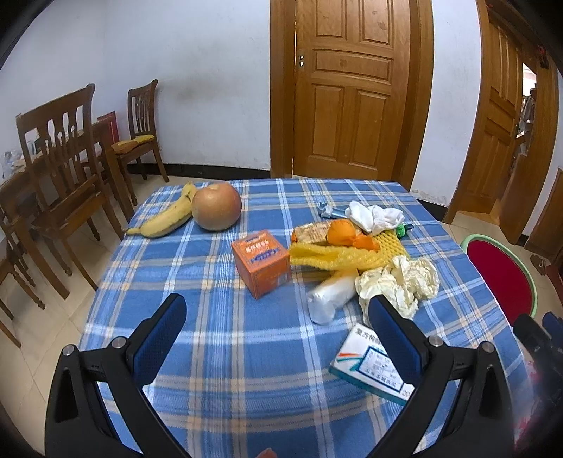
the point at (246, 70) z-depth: 107.7 centimeters
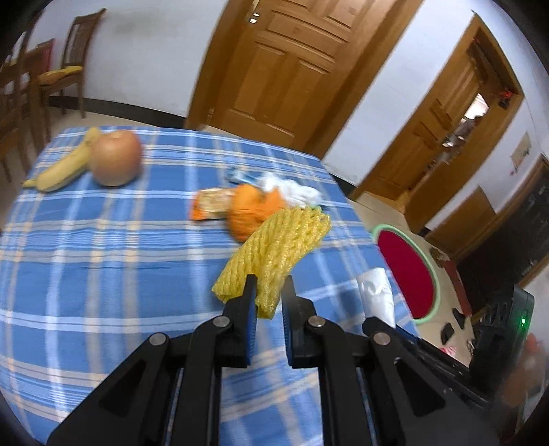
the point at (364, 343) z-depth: 6.7 centimeters
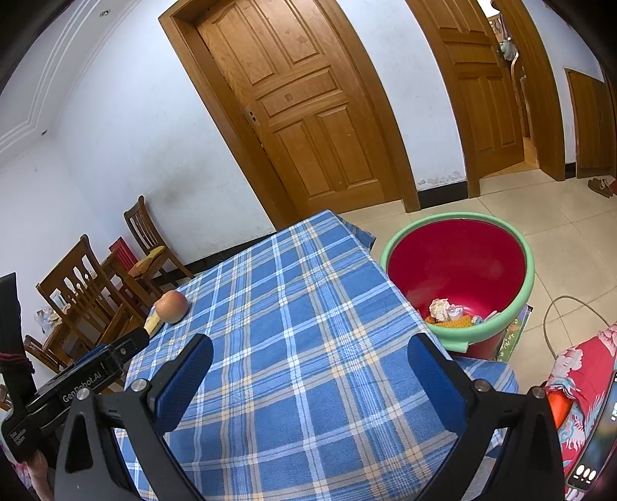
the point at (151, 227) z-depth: 162.1 centimeters
